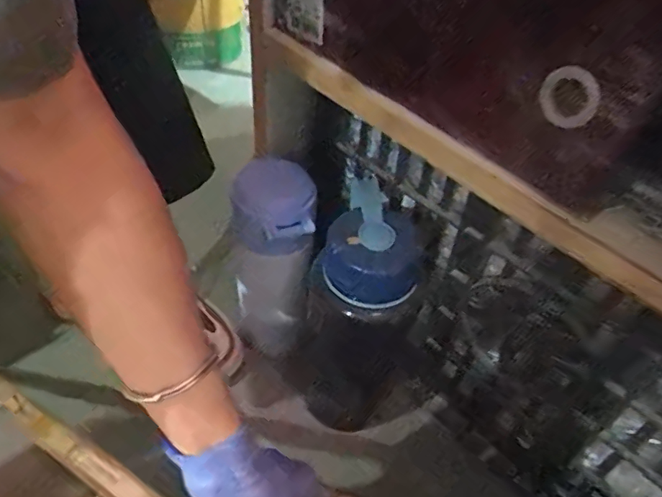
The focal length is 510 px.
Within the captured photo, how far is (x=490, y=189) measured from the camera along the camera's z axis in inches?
10.71

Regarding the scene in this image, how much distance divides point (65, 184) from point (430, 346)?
1.141ft

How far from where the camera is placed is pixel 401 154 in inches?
15.41

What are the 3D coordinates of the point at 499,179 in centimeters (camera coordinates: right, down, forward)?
(8.8, -3.6, 26.6)

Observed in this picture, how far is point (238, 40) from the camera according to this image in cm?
97.3

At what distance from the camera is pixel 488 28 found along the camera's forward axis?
0.30 metres

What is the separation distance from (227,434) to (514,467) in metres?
0.30

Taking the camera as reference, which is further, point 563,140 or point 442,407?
point 442,407

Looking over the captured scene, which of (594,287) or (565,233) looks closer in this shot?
(565,233)

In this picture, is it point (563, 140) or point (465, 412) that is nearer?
point (563, 140)

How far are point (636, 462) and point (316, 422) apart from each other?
0.876ft

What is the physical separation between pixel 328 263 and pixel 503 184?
139 mm

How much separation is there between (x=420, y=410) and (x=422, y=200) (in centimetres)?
22.8

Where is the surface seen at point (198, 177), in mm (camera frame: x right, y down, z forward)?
(-90, -48, 344)

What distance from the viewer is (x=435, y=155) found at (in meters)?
0.29

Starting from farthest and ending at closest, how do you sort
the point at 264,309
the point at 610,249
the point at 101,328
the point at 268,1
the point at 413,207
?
the point at 264,309, the point at 413,207, the point at 268,1, the point at 101,328, the point at 610,249

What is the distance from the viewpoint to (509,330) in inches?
15.87

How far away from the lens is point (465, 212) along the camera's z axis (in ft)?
1.24

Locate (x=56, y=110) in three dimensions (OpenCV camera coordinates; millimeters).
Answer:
(-116, -58, 214)

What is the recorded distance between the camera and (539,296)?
1.178 ft

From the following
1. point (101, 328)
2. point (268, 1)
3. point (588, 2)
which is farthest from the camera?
point (268, 1)

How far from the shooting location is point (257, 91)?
411 mm

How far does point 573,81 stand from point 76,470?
426 mm
